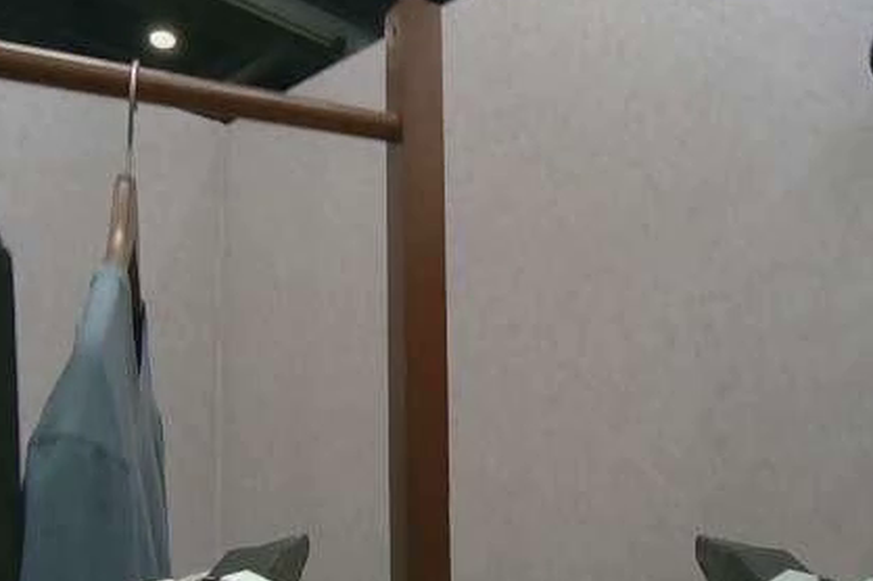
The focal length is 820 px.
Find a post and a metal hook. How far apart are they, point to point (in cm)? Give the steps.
Post: pixel (416, 159), depth ≈ 64.9 cm
Metal hook: pixel (132, 76), depth ≈ 56.2 cm
Gap in the image plane ≈ 19.5 cm
Depth gap = 64.9 − 56.2 = 8.7 cm
Total distance = √(gap in the image plane² + depth gap²) = √(19.5² + 8.7²) = 21.4 cm
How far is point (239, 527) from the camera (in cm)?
229.9
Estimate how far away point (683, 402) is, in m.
1.374
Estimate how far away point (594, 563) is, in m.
1.466
